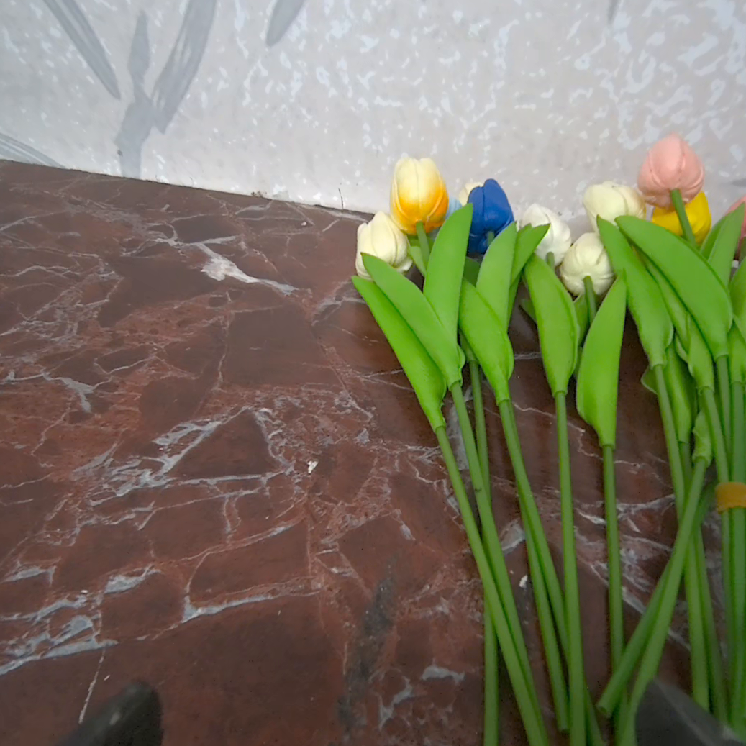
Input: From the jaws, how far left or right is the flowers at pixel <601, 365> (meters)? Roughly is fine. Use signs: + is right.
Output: 0.11
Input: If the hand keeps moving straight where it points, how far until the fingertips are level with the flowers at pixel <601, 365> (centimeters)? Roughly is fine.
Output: 18
